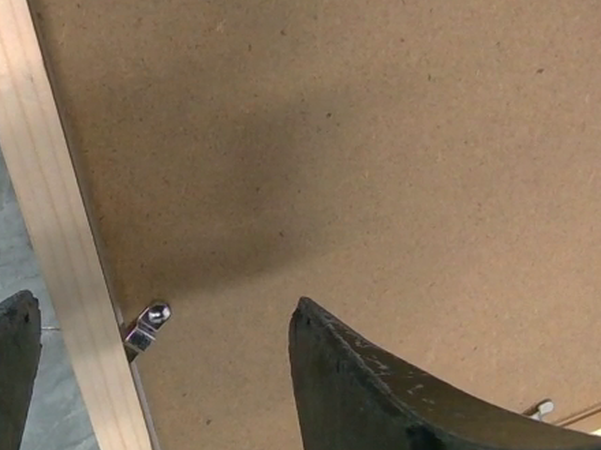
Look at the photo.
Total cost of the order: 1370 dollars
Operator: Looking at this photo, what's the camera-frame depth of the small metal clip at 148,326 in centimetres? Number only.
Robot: 17
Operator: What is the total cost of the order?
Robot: The total cost of the order is 1370 dollars.
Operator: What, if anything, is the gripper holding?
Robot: Nothing, it's empty
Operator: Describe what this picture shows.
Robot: A dark two-fingered gripper hovers over a brown board with a pale wooden edge and small metal fasteners, with a grey surface visible at the left.
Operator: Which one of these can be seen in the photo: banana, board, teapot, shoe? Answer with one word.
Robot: Board
